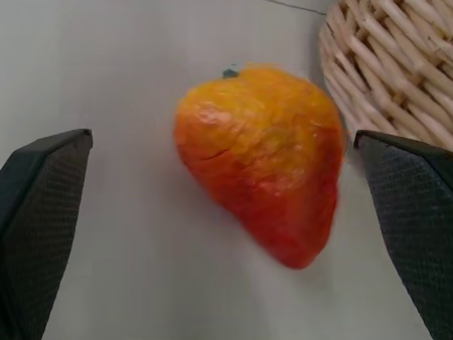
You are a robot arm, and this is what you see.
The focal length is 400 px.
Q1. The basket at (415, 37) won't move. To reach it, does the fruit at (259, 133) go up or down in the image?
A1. up

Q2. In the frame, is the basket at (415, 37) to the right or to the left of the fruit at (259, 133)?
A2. right

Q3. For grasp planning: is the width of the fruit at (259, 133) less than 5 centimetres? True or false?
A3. false

